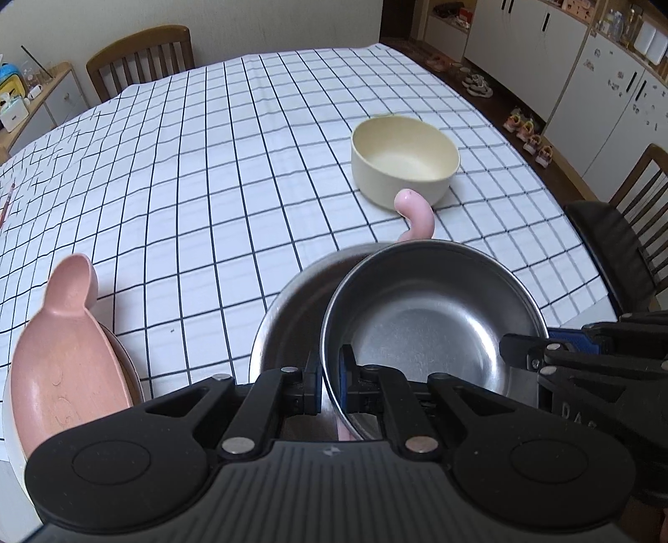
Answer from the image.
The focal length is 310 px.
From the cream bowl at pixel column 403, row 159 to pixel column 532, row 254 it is seven inches.
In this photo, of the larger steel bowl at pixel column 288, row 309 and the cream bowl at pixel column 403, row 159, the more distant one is the cream bowl.
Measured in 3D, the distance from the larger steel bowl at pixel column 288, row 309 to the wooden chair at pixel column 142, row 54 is forty-nine inches.
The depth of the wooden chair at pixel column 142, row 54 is thirty-one inches.
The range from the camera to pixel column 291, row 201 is twelve inches.
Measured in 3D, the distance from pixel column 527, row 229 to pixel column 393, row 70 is sixteen inches.
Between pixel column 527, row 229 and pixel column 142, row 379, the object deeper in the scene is pixel column 527, row 229.
